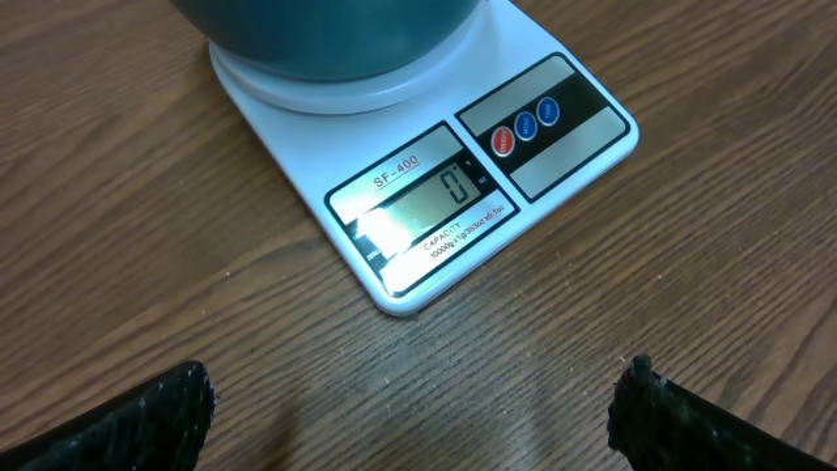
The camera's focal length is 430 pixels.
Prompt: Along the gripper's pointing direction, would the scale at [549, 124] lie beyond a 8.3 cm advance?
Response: yes

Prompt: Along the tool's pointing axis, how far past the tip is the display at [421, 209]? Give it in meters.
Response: 0.099

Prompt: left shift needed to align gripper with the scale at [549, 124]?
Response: no

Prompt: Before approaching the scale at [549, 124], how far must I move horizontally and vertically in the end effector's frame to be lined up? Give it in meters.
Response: right by 0.062 / up by 0.031

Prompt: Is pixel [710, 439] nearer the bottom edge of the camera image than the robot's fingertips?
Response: yes

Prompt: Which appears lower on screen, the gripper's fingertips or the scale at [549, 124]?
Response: the gripper's fingertips

